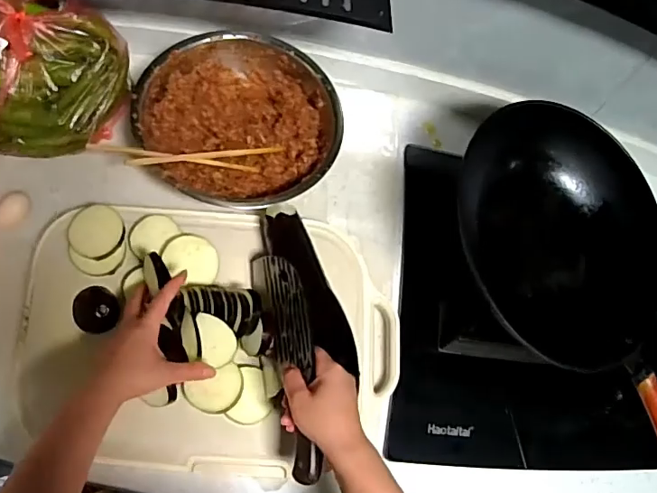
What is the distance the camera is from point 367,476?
45.9 centimetres

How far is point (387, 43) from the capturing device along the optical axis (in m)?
0.749

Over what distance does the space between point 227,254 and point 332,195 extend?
17.0 cm

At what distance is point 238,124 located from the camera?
726 millimetres

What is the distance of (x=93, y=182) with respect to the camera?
2.191 feet

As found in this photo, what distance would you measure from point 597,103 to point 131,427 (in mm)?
810

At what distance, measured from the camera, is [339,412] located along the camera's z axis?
50.3 cm

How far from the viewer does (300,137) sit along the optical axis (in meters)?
0.725

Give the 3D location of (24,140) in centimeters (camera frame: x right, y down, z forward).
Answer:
(-37.1, -13.6, 60.8)

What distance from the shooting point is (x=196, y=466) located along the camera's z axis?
0.585 meters

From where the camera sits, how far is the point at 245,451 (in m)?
0.594

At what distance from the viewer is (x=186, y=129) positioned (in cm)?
71.1

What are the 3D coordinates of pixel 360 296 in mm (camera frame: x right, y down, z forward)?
(40, 60, 685)

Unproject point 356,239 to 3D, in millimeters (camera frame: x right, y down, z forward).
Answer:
(37, -10, 732)
